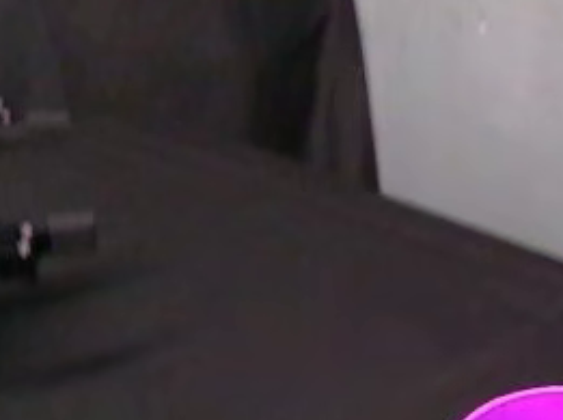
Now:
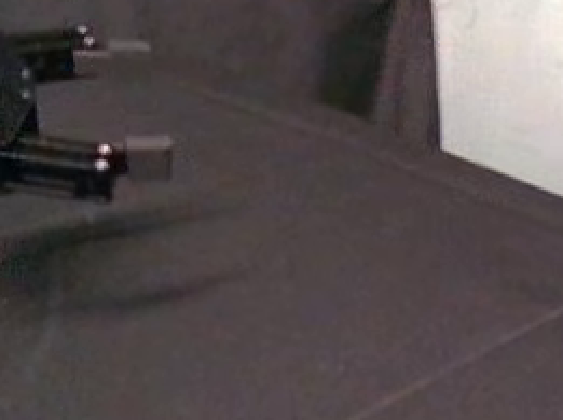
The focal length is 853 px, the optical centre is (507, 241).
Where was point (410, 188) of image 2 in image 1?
[343, 232]
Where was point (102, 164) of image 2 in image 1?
[24, 247]
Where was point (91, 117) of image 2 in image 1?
[16, 171]
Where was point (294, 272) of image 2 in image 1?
[228, 329]
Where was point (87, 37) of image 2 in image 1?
[4, 111]
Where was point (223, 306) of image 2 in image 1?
[158, 370]
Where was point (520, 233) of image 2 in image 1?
[452, 274]
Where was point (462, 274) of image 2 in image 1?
[395, 321]
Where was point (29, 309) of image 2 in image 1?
out of view
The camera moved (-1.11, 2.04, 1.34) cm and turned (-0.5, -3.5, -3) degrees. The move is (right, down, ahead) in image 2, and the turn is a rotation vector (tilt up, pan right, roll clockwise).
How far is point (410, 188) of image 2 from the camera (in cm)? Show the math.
Same point in image 1: (343, 232)
Lens distortion: small
Corrected for the turn = (343, 232) rotated by (0.5, 3.5, 3) degrees = (397, 218)
Disparity in y = 218 - 188 = 30 px
Pixels from centre = 218 - 241 = -23 px
Depth = (focal length * move down - pixels from centre * move ahead) / disparity = (853 * 2.04 - (-23) * 1.34) / 30 = (1740.12 - (-30.82)) / 30 = 1770.94 / 30 = 59.0 cm
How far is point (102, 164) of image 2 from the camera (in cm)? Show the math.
Same point in image 1: (24, 247)
Lens distortion: too large to triangulate
Estimated depth ~ 34.7 cm
